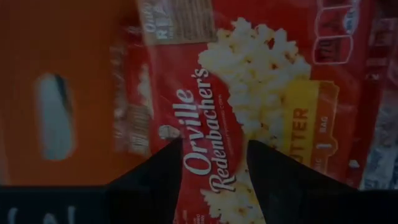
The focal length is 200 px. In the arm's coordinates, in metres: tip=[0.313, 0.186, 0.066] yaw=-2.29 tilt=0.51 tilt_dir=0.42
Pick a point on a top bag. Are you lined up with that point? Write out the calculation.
Top bag: at (249, 93)
Spot straight below the gripper: (218, 149)
Error right in the picture ≈ 0.016 m
Error up in the picture ≈ 0.031 m
Picture right, in the arm's axes = (cos(yaw), sin(yaw)) = (cos(-2.29), sin(-2.29)) = (-0.659, -0.752)
Picture up, in the arm's axes = (-sin(yaw), cos(yaw)) = (0.752, -0.659)
Move = error right * picture right + error up * picture up = 0.016 * (-0.659, -0.752) + 0.031 * (0.752, -0.659) = (0.013, -0.032) m
Target = tip + move = (0.313, 0.186) + (0.013, -0.032) = (0.326, 0.154) m
Distance to move = sqrt(0.013^2 + (-0.032)^2) = 0.035 m
Lined up (within 0.02 m)? 0.035 >= 0.02, so no
